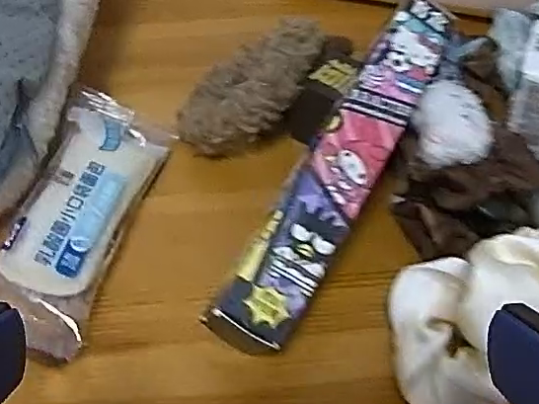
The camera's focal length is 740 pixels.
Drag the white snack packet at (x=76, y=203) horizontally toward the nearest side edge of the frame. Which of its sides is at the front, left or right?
left
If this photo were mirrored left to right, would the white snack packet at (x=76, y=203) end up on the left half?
no
